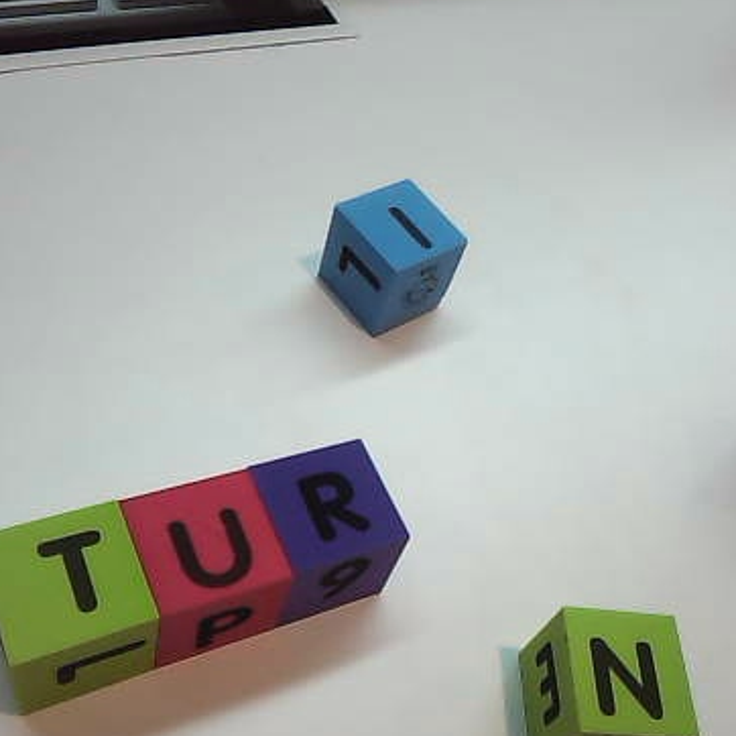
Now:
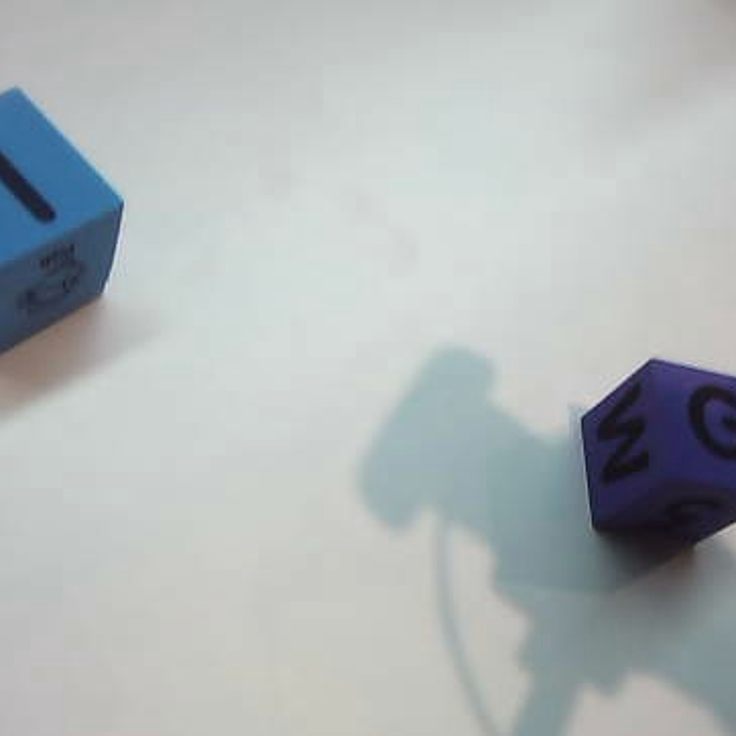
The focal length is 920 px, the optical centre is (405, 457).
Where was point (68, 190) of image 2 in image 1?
[437, 233]
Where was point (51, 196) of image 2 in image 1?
[429, 235]
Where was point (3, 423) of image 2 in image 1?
[384, 371]
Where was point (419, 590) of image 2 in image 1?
[641, 500]
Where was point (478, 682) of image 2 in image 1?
[683, 562]
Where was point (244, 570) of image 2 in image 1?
[526, 470]
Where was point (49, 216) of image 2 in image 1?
[428, 246]
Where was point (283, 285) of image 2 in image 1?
[548, 310]
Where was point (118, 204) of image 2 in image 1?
[464, 242]
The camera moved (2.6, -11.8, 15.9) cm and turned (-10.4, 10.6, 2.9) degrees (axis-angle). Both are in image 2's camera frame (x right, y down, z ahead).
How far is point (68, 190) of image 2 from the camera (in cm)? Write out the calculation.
Match in image 1: (437, 233)
Lens distortion: small
Corrected for the turn = (437, 233) rotated by (10.4, -10.6, -2.9) degrees = (245, 44)
Shift in x = 245 - 68 = 177 px
Pixels from centre = 245 - 405 = -160 px
Depth = (focal length * move right - pixels from centre * move ahead) / shift = (920 * 2.6 - (-160) * 15.9) / 177 = (2392 - (-2544)) / 177 = 4936 / 177 = 27.9 cm
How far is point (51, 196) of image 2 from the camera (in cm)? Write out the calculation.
Match in image 1: (429, 235)
Lens distortion: small
Corrected for the turn = (429, 235) rotated by (10.4, -10.6, -2.9) degrees = (236, 47)
Shift in x = 236 - 51 = 185 px
Pixels from centre = 236 - 405 = -169 px
Depth = (focal length * move right - pixels from centre * move ahead) / shift = (920 * 2.6 - (-169) * 15.9) / 185 = (2392 - (-2687.1)) / 185 = 5079.1 / 185 = 27.5 cm
